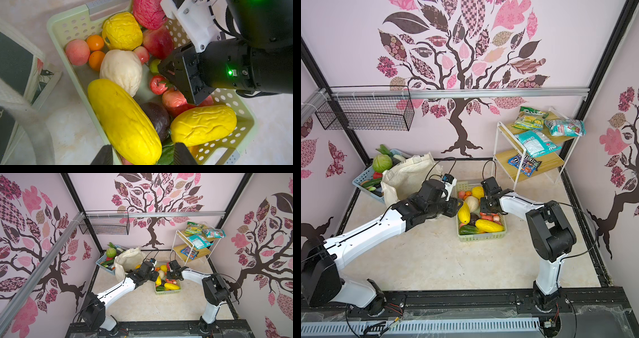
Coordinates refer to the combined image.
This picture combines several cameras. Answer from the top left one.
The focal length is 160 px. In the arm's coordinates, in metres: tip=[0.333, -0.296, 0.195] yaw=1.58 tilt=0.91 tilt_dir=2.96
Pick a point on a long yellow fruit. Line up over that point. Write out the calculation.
Long yellow fruit: at (124, 122)
Going straight down, the gripper lands at: (122, 148)
Gap right in the image ~ 0.000 m
Gap up in the image ~ 0.025 m
Image right, in the arm's axes = (cos(yaw), sin(yaw)) = (cos(1.58), sin(1.58)) = (-0.009, 1.000)
Image up, in the arm's axes = (-sin(yaw), cos(yaw)) = (-1.000, -0.009)
Move = gap right * image right + gap up * image up = 0.000 * (-0.009, 1.000) + 0.025 * (-1.000, -0.009) = (-0.025, 0.000) m
New position = tip + move = (0.333, -0.296) + (-0.025, 0.000) = (0.308, -0.296) m
Distance to move = sqrt((-0.025)**2 + 0.000**2) = 0.025 m
Lined up before moving (within 0.02 m)? 0.025 >= 0.02, so no
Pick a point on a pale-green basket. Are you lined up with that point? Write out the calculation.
Pale-green basket: at (66, 24)
Going straight down, the gripper lands at: (122, 148)
Gap right in the image ~ -0.090 m
Gap up in the image ~ 0.158 m
Image right, in the arm's axes = (cos(yaw), sin(yaw)) = (cos(1.58), sin(1.58)) = (-0.009, 1.000)
Image up, in the arm's axes = (-sin(yaw), cos(yaw)) = (-1.000, -0.009)
Move = gap right * image right + gap up * image up = -0.090 * (-0.009, 1.000) + 0.158 * (-1.000, -0.009) = (-0.157, -0.091) m
New position = tip + move = (0.333, -0.296) + (-0.157, -0.091) = (0.176, -0.387) m
Distance to move = sqrt((-0.157)**2 + (-0.091)**2) = 0.181 m
Lined up (within 0.02 m)? 0.181 >= 0.02, so no
